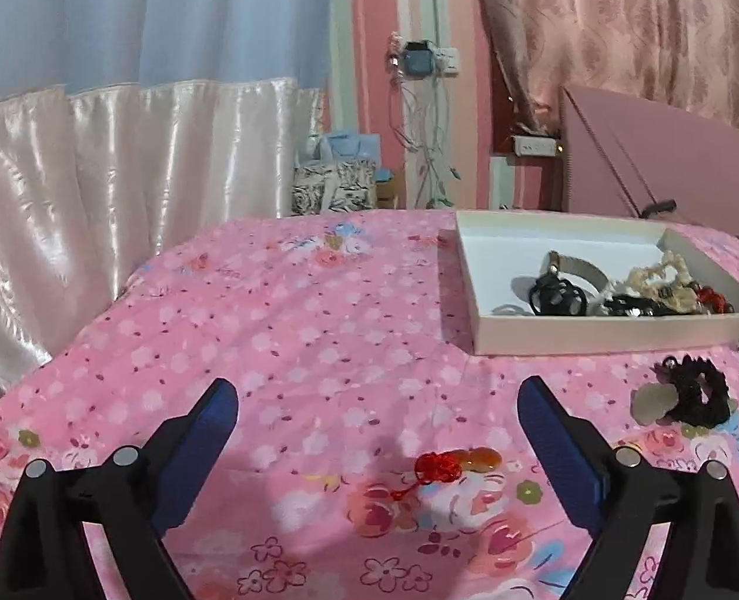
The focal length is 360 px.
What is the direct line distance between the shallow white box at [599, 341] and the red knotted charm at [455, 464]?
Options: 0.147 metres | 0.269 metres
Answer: 0.147 metres
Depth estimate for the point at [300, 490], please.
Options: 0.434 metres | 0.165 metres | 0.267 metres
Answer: 0.165 metres
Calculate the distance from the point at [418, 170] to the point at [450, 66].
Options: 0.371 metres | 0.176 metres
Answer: 0.371 metres
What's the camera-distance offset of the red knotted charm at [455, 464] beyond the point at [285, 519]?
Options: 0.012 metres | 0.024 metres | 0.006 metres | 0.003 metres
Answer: 0.024 metres
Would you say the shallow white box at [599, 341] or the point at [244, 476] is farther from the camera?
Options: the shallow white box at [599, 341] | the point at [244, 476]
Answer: the shallow white box at [599, 341]
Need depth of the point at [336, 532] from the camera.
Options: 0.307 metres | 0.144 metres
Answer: 0.144 metres
